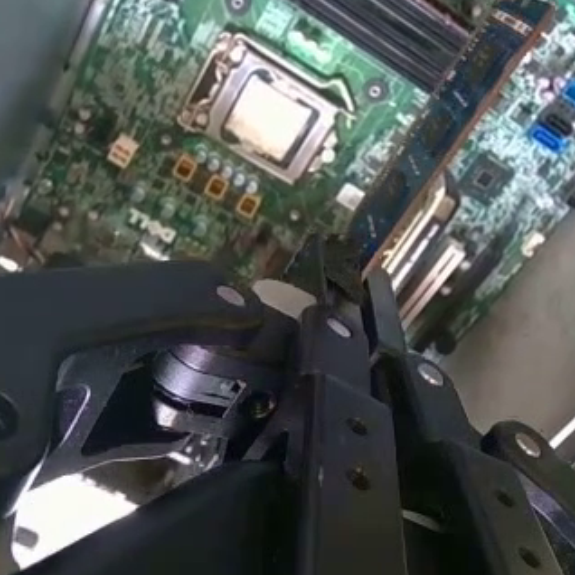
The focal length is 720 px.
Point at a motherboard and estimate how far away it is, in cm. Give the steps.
Pixel: (277, 40)
Opposite edges: (100, 26), (559, 221)
Apparent size = √((559 - 100)² + (221 - 26)²) = 499 px
Physical size ≈ 24.6 cm
Distance = focal length · physical size / apparent size = 720 · 24.6 / 499 = 35.5 cm
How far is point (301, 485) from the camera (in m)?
0.078
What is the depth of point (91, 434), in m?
0.095
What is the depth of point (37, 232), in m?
0.365
